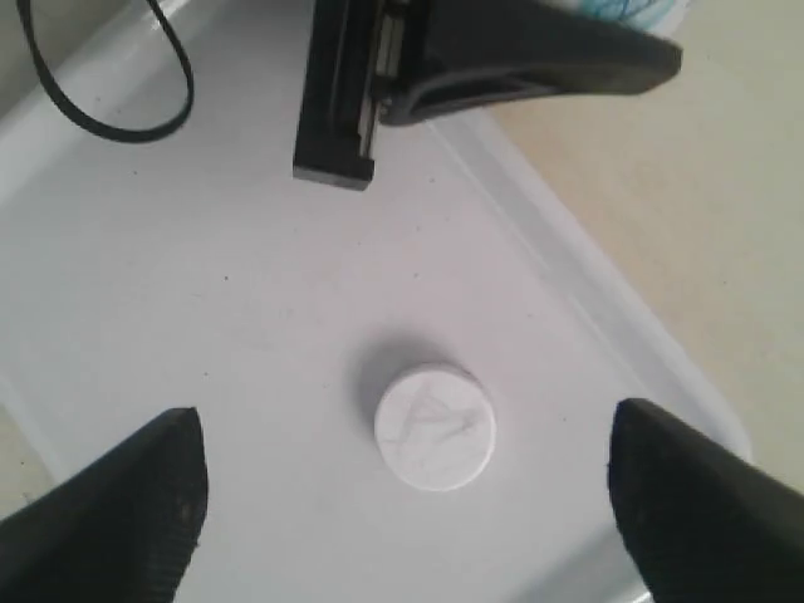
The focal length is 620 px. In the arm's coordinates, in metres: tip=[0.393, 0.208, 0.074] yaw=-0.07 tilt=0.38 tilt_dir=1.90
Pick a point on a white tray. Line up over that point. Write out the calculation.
White tray: at (239, 314)
Where the gripper would land: (439, 380)
Gap right in the picture ≈ -0.072 m
Gap up in the picture ≈ 0.019 m
Picture right, in the arm's axes = (cos(yaw), sin(yaw)) = (cos(-0.07), sin(-0.07)) = (0.998, -0.070)
Picture up, in the arm's axes = (-sin(yaw), cos(yaw)) = (0.070, 0.998)
Move = gap right × picture right + gap up × picture up = -0.072 × (0.998, -0.070) + 0.019 × (0.070, 0.998) = (-0.071, 0.024) m
Target = tip + move = (0.393, 0.208) + (-0.071, 0.024) = (0.322, 0.232) m
Distance to move = √((-0.071)² + 0.024²) = 0.075 m
Already lined up (within 0.02 m)? 0.075 ≥ 0.02, so no
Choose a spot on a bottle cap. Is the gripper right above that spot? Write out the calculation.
Bottle cap: at (434, 426)
Where the gripper would land: (439, 380)
Gap right in the picture ≈ -0.002 m
Gap up in the picture ≈ -0.016 m
Picture right, in the arm's axes = (cos(yaw), sin(yaw)) = (cos(-0.07), sin(-0.07)) = (0.998, -0.070)
Picture up, in the arm's axes = (-sin(yaw), cos(yaw)) = (0.070, 0.998)
Move = gap right × picture right + gap up × picture up = -0.002 × (0.998, -0.070) + (-0.016) × (0.070, 0.998) = (-0.003, -0.016) m
Target = tip + move = (0.393, 0.208) + (-0.003, -0.016) = (0.390, 0.192) m
Distance to move = √((-0.003)² + (-0.016)²) = 0.016 m
Lined up (within 0.02 m)? 0.016 < 0.02, so yes
